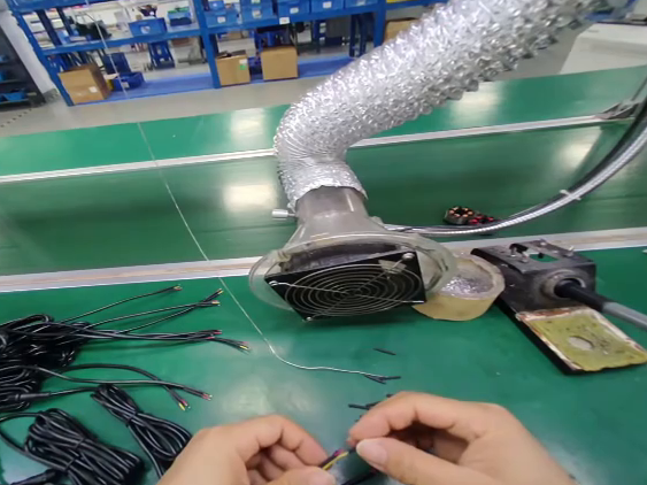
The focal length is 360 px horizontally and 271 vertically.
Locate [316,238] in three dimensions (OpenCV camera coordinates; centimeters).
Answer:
(-0.7, -0.5, 28.2)

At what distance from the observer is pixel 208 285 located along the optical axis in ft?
1.463

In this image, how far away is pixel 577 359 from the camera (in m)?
0.361

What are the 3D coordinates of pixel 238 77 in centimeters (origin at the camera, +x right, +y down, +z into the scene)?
(-98.2, -253.5, 399.0)

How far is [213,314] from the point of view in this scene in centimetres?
39.5

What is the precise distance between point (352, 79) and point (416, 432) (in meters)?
0.355

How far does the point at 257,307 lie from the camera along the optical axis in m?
0.421

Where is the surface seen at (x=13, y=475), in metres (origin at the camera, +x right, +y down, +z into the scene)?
(-0.257, 0.259, 0.262)

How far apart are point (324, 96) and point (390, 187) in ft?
1.330

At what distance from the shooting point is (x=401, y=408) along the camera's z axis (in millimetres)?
227

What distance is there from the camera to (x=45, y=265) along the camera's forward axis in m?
0.786

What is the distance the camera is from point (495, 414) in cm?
22.1

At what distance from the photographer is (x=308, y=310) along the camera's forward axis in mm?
355

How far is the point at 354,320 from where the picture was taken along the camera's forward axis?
1.325 ft
